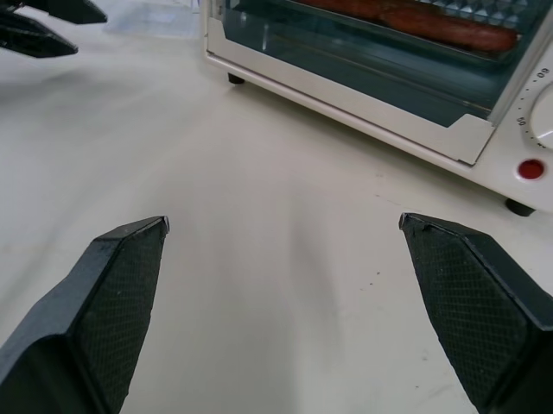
How far off is pixel (265, 339) from whoever took this picture in millimetres? Seen from the camera, pixel (265, 339) lies at a depth of 156 mm.
Is pixel (311, 278) or is pixel (421, 35) the farther one from the camera? In this photo, of pixel (311, 278) and pixel (421, 35), the more distant one is pixel (421, 35).
Is pixel (346, 190) less than 200 mm away from where the picture was taken? Return a boolean. false
Please tell me the depth of pixel (265, 349) as seen from the camera. In millimetres, please. The camera is separated from pixel (265, 349) by 153 mm.
Pixel (456, 45) or pixel (448, 264): which one is farther away from the camera? Of pixel (456, 45) and pixel (448, 264), the camera is farther from pixel (456, 45).
Find the distance between pixel (448, 264) and pixel (311, 278). In millimetres, please. In the real scene, pixel (448, 264) and pixel (311, 278) are separated by 110 mm, point to point.
Estimate how far pixel (346, 190) lies from pixel (265, 339) in the physical scene. In millimetres, please. The distance separating pixel (265, 339) and pixel (346, 190) is roughly 126 mm.
